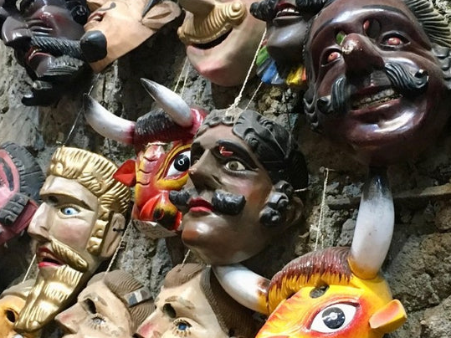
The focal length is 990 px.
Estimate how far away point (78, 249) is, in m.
1.843
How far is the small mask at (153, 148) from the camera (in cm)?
165.6
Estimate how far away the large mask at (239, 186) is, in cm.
145.5
